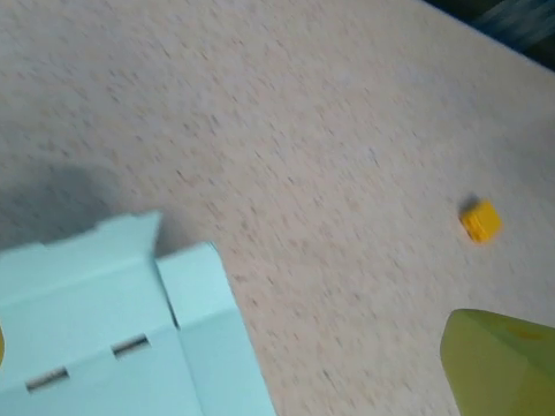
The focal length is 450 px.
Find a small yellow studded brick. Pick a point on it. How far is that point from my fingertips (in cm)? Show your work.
Where the fingertips would meet: pixel (220, 330), depth ~ 9.3 cm
Small yellow studded brick: pixel (481, 220), depth ~ 44.6 cm
Ahead = object depth - fingertip depth = 44.6 - 9.3 = 35.3 cm
Right of the fingertips ~ 26.8 cm
Down from the fingertips ~ 2.1 cm
Straight-line distance = sqrt(ahead**2 + right**2 + down**2) = sqrt(35.3**2 + 26.8**2 + 2.1**2) = 44.4 cm
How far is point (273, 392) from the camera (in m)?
0.289
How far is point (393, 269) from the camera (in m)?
0.383
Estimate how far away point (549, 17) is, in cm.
64.5
